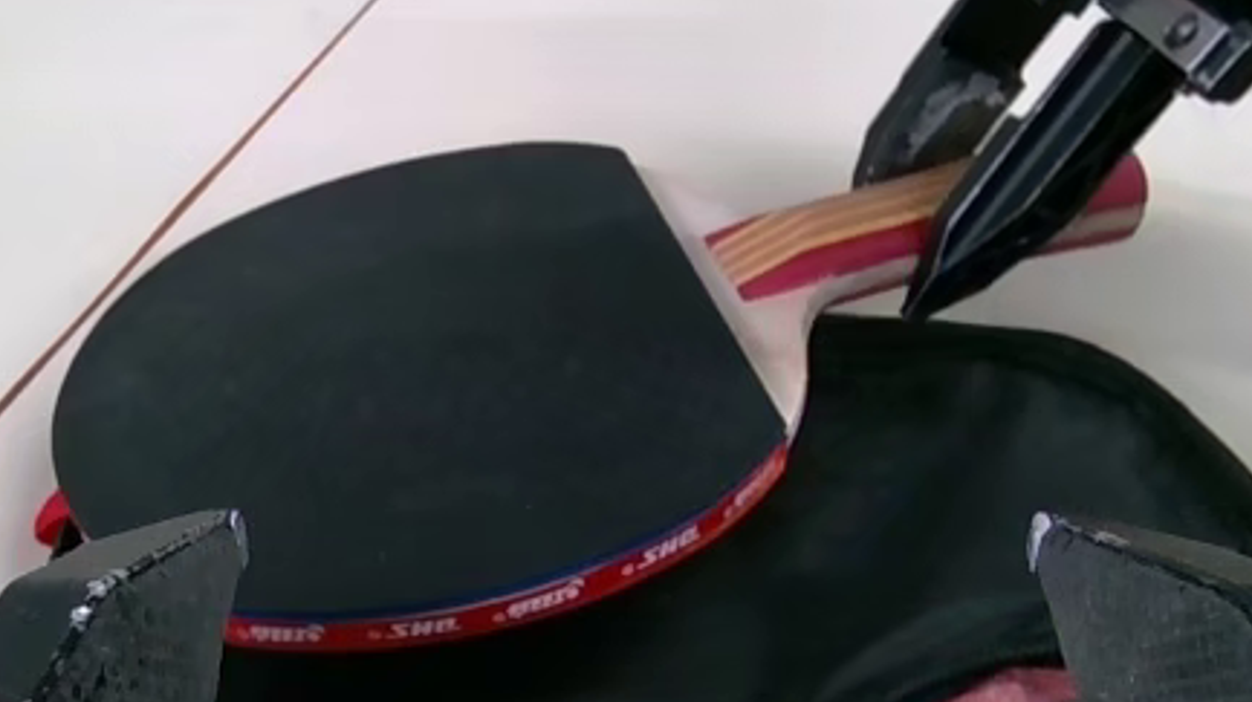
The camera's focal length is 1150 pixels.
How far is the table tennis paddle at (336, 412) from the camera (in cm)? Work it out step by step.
Physical size ~ 16.1 cm
Edge pixels: (53, 453), (803, 346)
Apparent size = sqrt((803 - 53)**2 + (453 - 346)**2) = 758 px
Depth = focal length * physical size / apparent size = 1150 * 16.1 / 758 = 24.4 cm
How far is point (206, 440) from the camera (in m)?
0.23
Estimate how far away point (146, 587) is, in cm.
7.9
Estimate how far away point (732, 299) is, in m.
0.26
